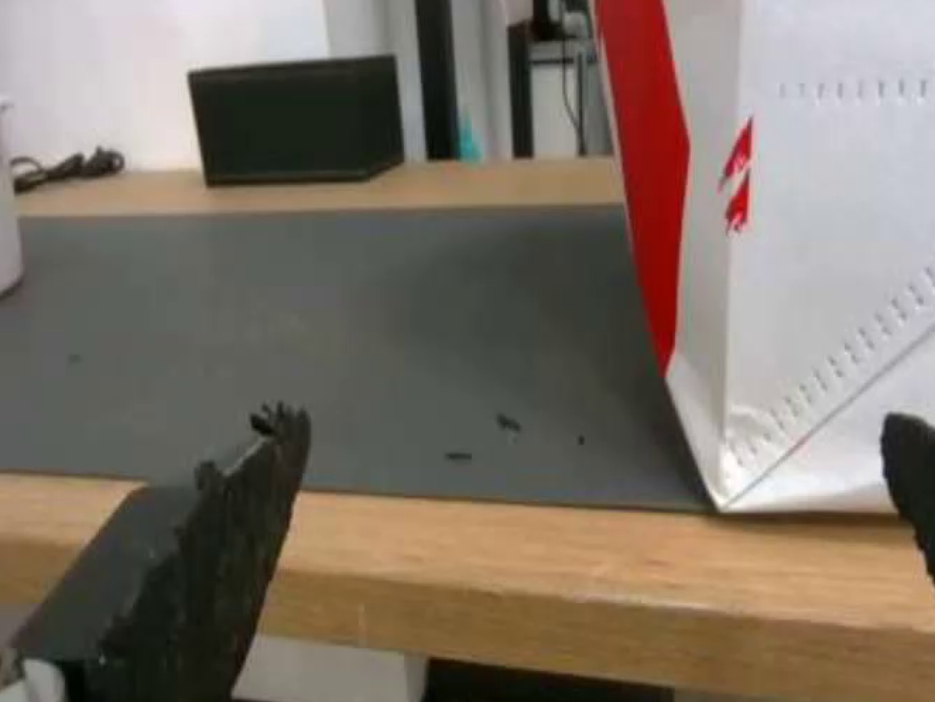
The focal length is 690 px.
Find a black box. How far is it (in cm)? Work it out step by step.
Pixel: (321, 117)
Endpoints: (197, 129), (400, 115)
Span in pixels = √((400 - 197)² + (129 - 115)²) = 203 px
Real span ≈ 23.0 cm
Depth = focal length · real span / span in pixels = 690 · 23.0 / 203 = 78.2 cm
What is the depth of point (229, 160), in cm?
79.4
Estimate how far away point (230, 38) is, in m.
0.878
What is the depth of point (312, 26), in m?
0.856
